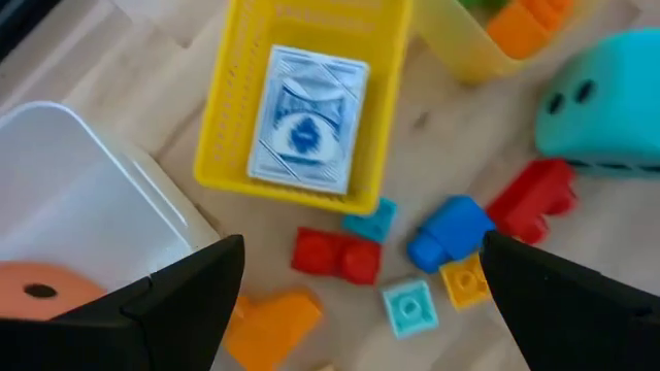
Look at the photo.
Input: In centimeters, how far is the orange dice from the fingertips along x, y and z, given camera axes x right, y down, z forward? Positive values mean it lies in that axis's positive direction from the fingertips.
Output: (-18.9, 4.4, 9.5)
